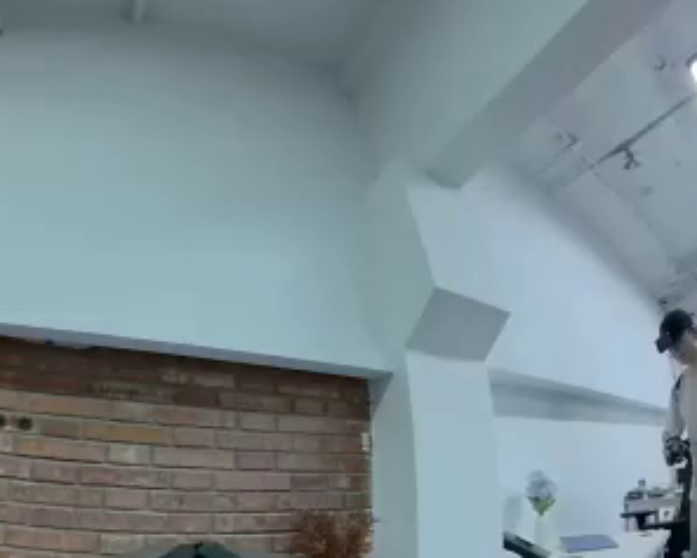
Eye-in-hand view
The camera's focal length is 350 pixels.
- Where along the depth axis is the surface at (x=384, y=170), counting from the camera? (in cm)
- Roughly 142.4 centimeters.
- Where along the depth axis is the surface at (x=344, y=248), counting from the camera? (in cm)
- Roughly 130.7 centimeters.
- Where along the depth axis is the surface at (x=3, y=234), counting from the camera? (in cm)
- Roughly 65.0 centimeters.
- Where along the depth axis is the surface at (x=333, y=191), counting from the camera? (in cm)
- Roughly 143.5 centimeters.
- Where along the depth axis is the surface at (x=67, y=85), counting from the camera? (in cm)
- Roughly 102.4 centimeters.
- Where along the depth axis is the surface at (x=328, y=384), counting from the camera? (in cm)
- Roughly 115.6 centimeters.
